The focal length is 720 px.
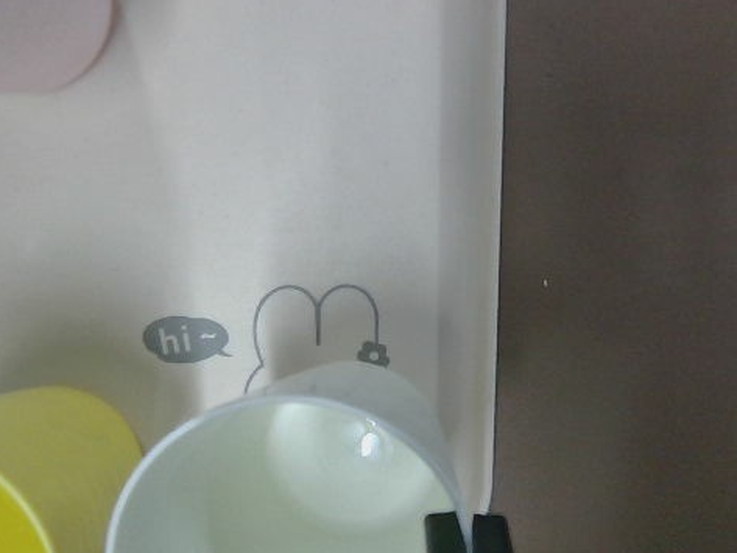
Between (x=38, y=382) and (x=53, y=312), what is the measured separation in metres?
0.025

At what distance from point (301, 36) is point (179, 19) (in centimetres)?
3.8

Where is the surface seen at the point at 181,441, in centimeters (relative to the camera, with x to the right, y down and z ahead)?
(-4.4, 3.9, 17.3)

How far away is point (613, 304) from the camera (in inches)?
9.33

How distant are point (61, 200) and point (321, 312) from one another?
9.1cm

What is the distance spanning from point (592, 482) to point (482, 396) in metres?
0.050

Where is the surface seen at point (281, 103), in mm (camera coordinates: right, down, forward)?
(-28, -55, 235)

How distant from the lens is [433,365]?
0.242m

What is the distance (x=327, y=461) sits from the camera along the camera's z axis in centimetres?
22.5

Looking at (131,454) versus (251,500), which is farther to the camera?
(131,454)

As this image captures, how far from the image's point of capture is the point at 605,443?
243 millimetres

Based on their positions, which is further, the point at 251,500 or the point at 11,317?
the point at 11,317

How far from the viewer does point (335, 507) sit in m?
0.224

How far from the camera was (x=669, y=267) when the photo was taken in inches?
9.23

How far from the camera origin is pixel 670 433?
0.790 feet

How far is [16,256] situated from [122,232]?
36 mm

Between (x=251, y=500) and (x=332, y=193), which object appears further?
(x=332, y=193)

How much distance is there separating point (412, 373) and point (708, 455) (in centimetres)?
10.7

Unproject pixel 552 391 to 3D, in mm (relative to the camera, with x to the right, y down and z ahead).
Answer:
(63, 39, 242)

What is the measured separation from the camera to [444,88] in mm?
231

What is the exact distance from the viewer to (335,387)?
0.184 m
